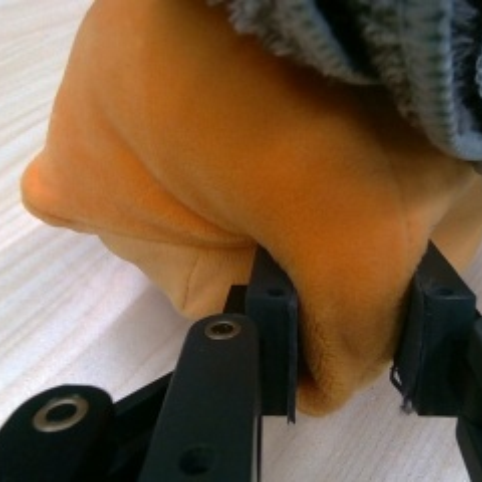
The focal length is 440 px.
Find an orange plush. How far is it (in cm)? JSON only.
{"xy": [215, 155], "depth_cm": 7.9}
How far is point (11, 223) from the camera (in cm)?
18.0
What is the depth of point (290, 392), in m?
0.081
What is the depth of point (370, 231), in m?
0.077
